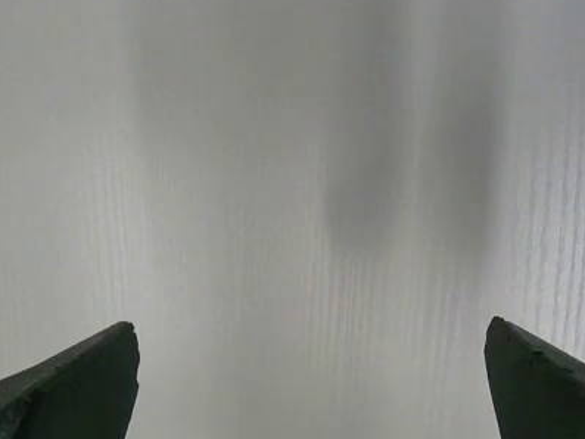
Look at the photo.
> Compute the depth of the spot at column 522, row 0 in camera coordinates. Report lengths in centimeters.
Roughly 22.1 cm.
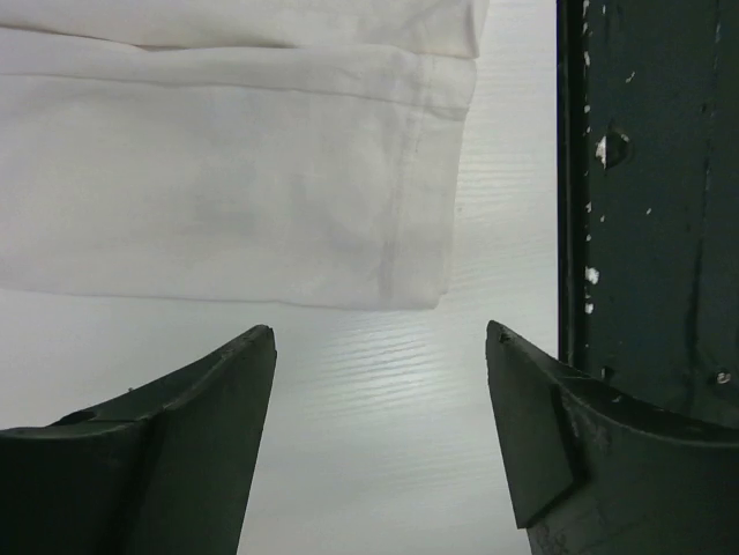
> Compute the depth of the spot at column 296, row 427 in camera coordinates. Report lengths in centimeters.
Roughly 24.4 cm.
